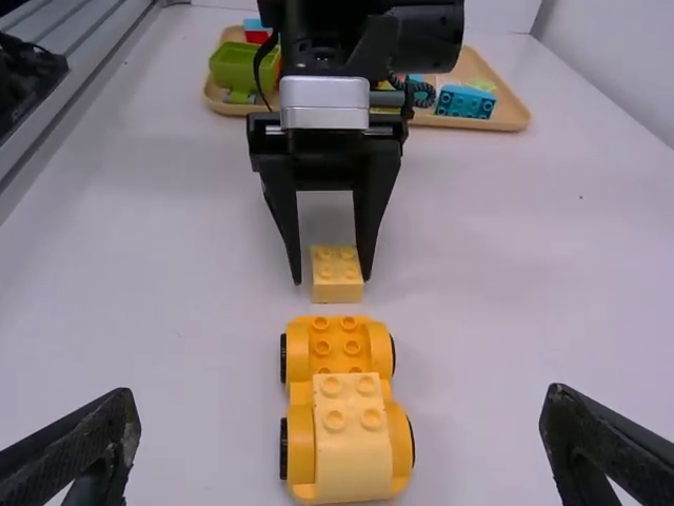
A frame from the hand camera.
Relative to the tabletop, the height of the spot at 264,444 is 0.0 in.
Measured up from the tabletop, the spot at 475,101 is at 1.2 in.
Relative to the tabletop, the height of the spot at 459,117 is 0.6 in.
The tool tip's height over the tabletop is 4.8 in.
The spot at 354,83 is 5.4 in above the tabletop.
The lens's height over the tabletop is 8.4 in.
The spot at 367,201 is 2.3 in above the tabletop.
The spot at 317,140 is 3.5 in above the tabletop.
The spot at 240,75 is 1.6 in above the tabletop.
